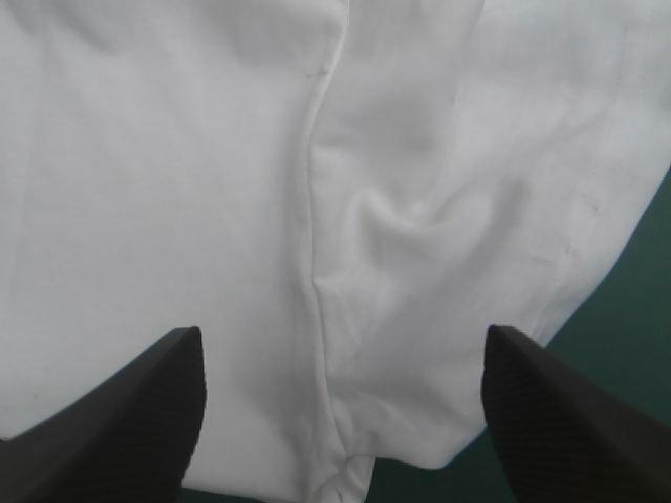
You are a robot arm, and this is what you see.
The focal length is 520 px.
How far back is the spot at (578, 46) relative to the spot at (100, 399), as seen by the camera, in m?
Around 0.082 m, I think.
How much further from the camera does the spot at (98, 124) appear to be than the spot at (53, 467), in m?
The spot at (98, 124) is farther by 0.133 m.
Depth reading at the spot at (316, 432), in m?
Around 0.197 m.
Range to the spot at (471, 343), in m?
It's about 0.182 m away.
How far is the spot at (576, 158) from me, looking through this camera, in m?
The camera is 0.173 m from the spot at (576, 158).
